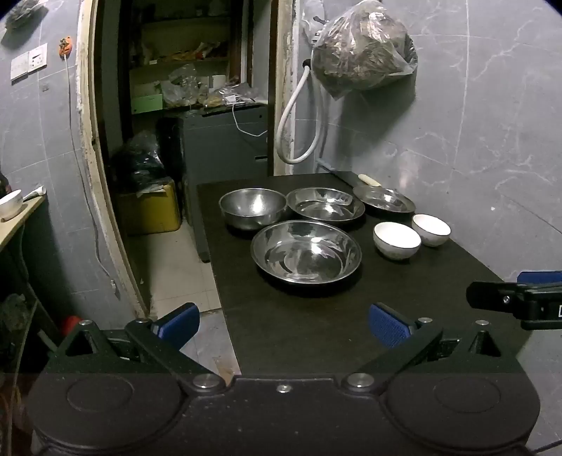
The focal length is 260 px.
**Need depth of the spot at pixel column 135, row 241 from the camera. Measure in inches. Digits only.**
67.9

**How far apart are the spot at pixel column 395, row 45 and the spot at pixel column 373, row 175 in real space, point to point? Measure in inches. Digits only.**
15.2

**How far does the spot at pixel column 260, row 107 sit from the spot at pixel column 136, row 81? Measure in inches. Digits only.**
47.5

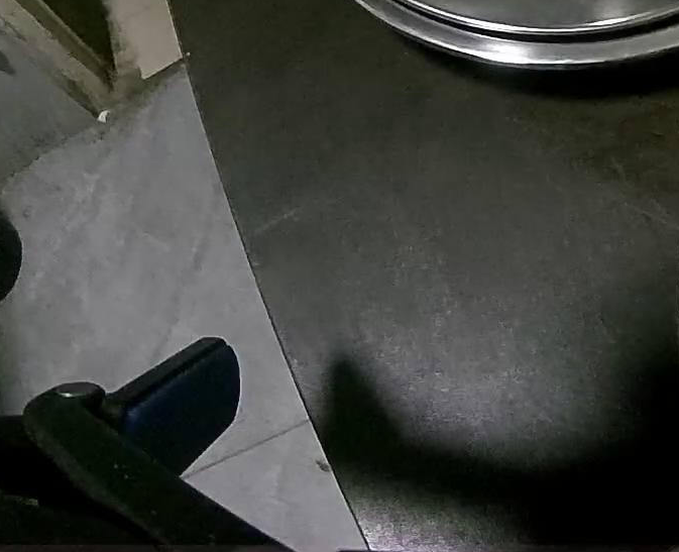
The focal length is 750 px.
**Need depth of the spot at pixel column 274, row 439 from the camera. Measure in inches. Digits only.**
39.5

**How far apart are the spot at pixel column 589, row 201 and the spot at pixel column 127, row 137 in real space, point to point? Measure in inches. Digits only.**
43.3

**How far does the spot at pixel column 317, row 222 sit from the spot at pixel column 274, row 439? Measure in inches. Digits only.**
32.4

